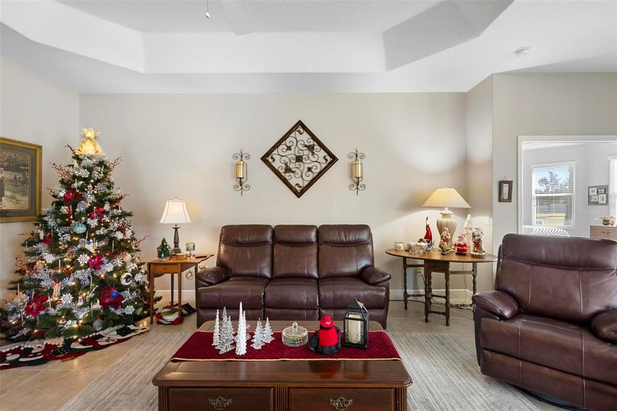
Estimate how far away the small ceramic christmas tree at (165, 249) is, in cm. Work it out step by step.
Edges: (164, 237), (164, 259)
Real span ≈ 27.0 cm
Span in pixels = 259 - 237 = 22 px
Focal length ≈ 290 px
Depth = focal length · real span / span in pixels = 290 · 27.0 / 22 = 355.9 cm
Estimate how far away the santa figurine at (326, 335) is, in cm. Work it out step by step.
Edges: (325, 315), (325, 355)
Real span ≈ 25.0 cm
Span in pixels = 355 - 315 = 40 px
Depth = focal length · real span / span in pixels = 290 · 25.0 / 40 = 181.2 cm
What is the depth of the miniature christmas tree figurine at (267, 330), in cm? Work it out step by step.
Edges: (268, 318), (268, 343)
Real span ≈ 17.4 cm
Span in pixels = 343 - 318 = 25 px
Depth = focal length · real span / span in pixels = 290 · 17.4 / 25 = 201.8 cm
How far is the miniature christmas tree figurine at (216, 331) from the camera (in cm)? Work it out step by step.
Edges: (218, 310), (215, 348)
Real span ≈ 25.1 cm
Span in pixels = √((218 - 215)² + (348 - 310)²) = 38 px
Depth = focal length · real span / span in pixels = 290 · 25.1 / 38 = 191.6 cm
